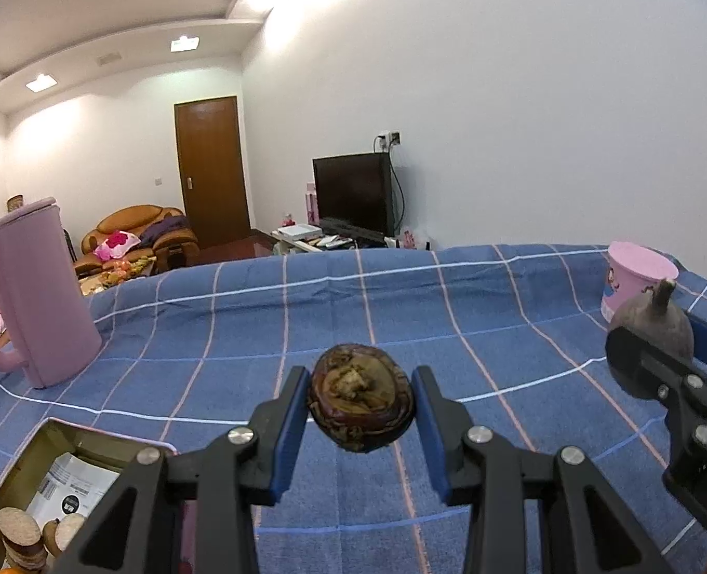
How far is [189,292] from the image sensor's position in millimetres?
360

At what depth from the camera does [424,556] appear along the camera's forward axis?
0.116 meters

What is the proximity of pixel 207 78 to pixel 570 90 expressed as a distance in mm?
4327

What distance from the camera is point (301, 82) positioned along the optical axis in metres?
2.229

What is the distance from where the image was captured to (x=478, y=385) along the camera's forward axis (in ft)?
0.782

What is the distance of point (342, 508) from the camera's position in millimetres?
150

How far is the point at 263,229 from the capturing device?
4.062 meters

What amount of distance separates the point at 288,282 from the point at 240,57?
4.728 meters

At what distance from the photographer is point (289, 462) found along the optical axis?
77 millimetres

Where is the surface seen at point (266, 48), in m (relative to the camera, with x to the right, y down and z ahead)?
(-0.967, -2.615, 2.659)

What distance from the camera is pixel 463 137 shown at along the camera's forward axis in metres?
1.201

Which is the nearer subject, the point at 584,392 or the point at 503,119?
the point at 584,392

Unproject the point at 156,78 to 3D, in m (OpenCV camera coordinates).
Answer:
(-2.602, -2.765, 2.898)

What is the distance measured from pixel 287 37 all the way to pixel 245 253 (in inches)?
97.92

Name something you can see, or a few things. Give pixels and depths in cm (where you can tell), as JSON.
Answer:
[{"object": "small dark wrinkled fruit", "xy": [360, 405], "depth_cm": 10.0}, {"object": "open box", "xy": [53, 438]}, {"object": "blue checked cloth", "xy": [422, 303], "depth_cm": 34.4}]

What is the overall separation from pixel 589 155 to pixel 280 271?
102.4cm

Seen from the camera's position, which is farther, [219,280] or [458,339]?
[219,280]

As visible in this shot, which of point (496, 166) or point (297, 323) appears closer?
point (297, 323)
